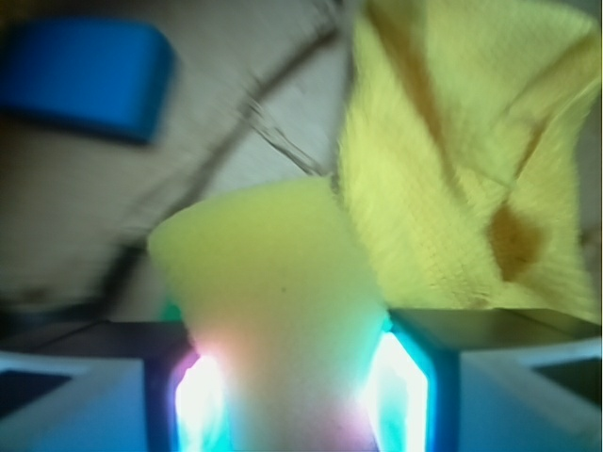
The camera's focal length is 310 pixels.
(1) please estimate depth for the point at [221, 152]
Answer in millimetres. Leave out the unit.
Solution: 94
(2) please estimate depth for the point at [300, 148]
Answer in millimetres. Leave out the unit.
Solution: 94
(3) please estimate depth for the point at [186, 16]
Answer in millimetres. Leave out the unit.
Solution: 95
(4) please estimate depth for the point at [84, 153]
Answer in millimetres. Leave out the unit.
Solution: 94
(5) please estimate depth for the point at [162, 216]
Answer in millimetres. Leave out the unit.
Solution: 92
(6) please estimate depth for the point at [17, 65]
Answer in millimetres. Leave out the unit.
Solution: 83
